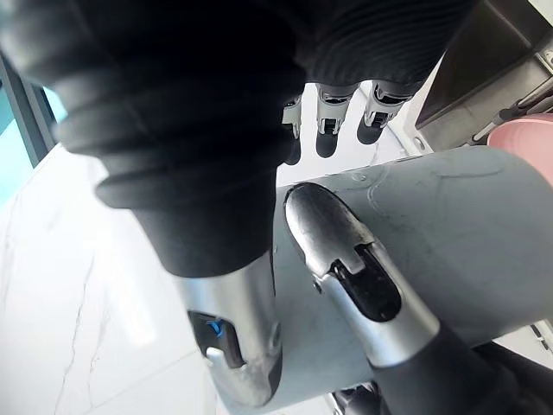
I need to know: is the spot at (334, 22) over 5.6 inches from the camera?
no

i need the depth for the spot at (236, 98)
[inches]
approximately 2.0 inches

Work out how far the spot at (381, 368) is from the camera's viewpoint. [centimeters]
approximately 7.3 centimeters

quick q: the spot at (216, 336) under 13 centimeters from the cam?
yes

